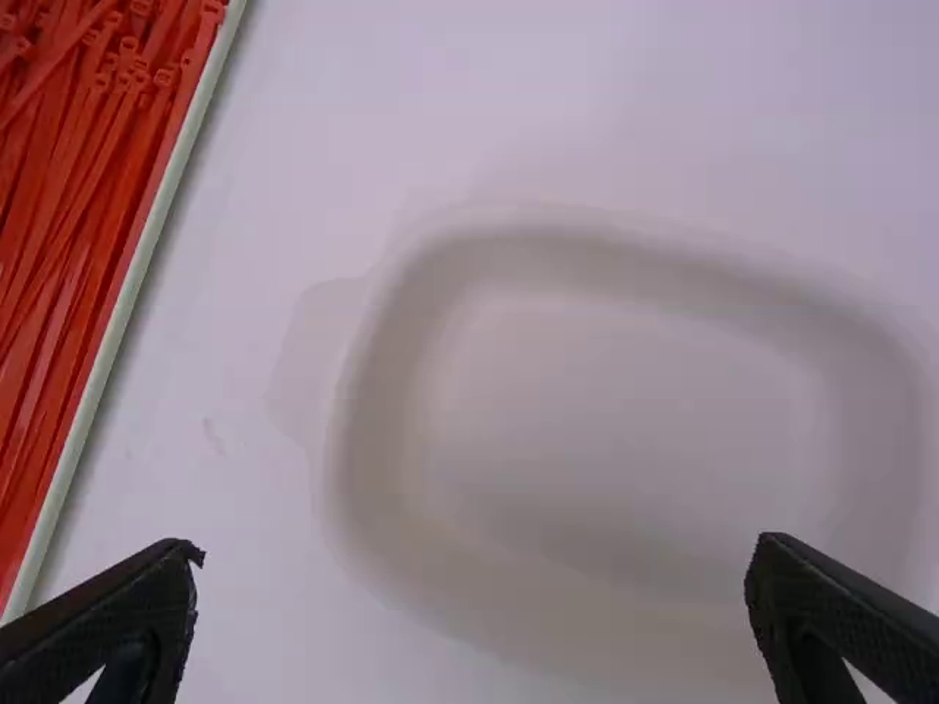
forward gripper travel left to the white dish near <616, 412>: 0.120 m.
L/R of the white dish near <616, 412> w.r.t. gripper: Right.
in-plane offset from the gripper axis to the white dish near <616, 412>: 0.055 m right, 0.042 m down.
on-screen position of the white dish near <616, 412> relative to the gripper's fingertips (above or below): Above.
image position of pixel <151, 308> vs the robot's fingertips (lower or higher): Higher.
